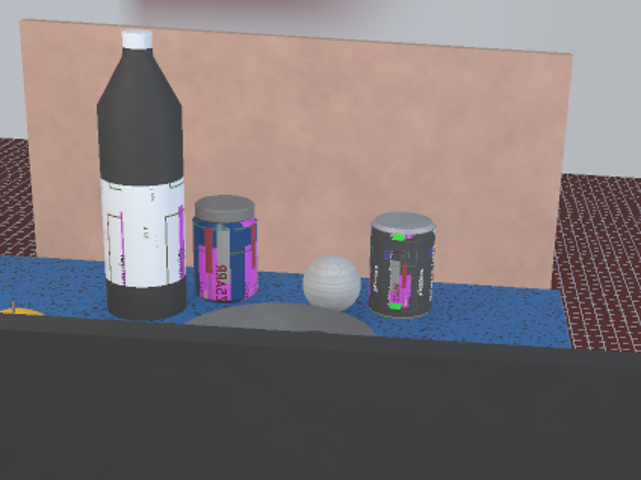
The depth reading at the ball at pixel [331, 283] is 123 centimetres.
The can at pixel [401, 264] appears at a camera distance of 122 centimetres.
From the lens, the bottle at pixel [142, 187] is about 119 centimetres away.
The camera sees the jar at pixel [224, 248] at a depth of 126 centimetres.
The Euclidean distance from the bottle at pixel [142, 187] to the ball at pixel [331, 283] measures 23 centimetres.
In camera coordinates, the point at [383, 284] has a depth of 124 centimetres.
